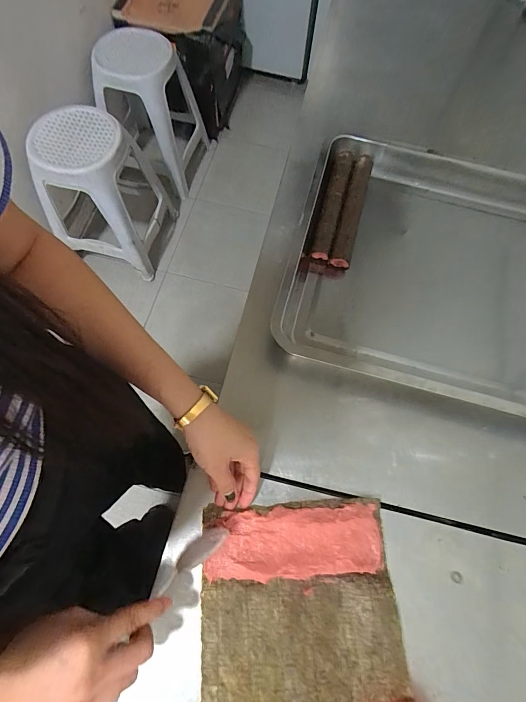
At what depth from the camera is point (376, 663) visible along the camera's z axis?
1.131ft

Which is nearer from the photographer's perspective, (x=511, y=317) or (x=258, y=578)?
(x=258, y=578)

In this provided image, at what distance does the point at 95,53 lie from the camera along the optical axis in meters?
1.21

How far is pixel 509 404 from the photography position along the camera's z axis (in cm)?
39.5

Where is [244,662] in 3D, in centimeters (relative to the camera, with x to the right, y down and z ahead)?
(-1.8, 31.0, 34.4)

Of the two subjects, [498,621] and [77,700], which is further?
[498,621]

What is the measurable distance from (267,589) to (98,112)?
1319 mm

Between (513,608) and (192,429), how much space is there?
39.5cm

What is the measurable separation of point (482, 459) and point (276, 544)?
0.28 metres

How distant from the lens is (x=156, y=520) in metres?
1.07

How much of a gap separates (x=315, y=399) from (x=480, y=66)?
104.9cm

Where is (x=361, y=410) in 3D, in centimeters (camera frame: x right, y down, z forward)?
(12.6, 7.5, 44.1)

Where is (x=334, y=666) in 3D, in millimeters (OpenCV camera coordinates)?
(72, 316, 347)

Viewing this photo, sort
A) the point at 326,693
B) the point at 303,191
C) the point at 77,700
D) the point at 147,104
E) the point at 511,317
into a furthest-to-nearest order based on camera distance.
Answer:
the point at 147,104
the point at 511,317
the point at 303,191
the point at 326,693
the point at 77,700

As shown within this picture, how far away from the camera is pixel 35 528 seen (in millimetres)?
964

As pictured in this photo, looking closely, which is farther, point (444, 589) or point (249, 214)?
point (249, 214)

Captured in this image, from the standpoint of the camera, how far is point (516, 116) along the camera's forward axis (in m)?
0.97

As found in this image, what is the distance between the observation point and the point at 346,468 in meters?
0.42

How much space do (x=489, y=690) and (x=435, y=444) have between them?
24.0 centimetres

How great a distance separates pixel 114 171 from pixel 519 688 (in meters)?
1.38

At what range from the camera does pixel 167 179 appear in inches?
57.42

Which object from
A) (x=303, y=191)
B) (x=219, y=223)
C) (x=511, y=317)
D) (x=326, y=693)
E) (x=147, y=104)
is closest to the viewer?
(x=326, y=693)

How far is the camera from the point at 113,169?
1086 millimetres
